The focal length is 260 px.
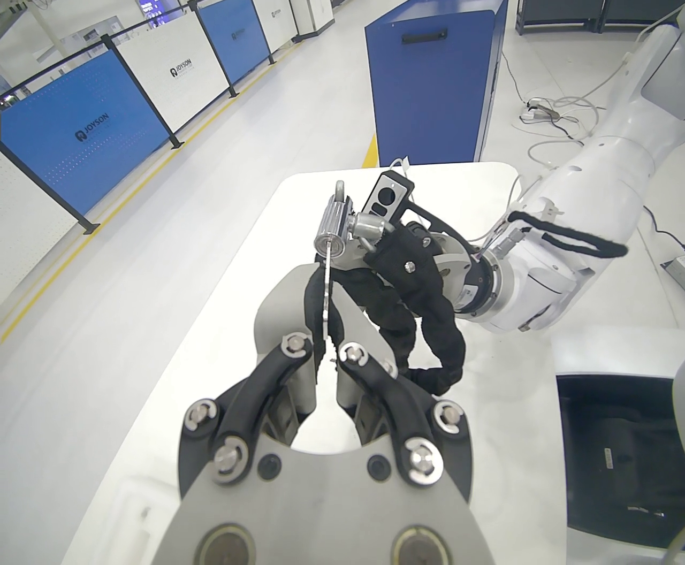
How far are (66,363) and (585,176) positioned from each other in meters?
2.205

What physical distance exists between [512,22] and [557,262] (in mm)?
5026

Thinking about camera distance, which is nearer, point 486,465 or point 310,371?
point 310,371

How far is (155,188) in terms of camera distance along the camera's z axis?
2426mm

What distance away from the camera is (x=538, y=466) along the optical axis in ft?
0.860

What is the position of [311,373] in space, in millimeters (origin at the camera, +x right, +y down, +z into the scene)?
(-6, 31, 90)

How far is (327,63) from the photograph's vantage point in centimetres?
351.3

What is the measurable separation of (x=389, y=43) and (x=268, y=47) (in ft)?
15.491

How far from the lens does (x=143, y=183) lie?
101.50 inches

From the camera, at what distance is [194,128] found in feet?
10.410

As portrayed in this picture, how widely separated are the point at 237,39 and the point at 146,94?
1.911m

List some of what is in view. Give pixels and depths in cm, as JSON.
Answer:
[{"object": "lock", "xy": [335, 236], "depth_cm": 14.7}]

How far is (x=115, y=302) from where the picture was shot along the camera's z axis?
5.243ft

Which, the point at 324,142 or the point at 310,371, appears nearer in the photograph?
the point at 310,371

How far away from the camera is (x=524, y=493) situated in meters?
0.252

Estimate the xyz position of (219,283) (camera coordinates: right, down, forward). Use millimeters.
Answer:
(-238, -7, 558)

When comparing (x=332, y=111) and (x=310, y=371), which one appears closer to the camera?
(x=310, y=371)

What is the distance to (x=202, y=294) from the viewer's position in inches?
57.60
